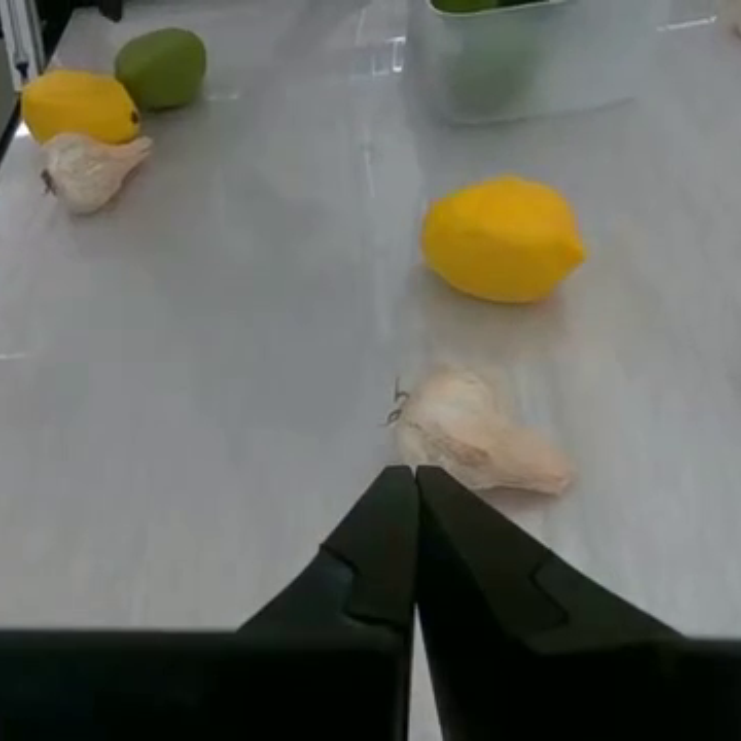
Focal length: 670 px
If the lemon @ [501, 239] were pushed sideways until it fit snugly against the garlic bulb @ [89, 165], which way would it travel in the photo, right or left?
left
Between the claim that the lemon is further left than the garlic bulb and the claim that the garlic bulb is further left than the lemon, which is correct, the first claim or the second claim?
the second claim
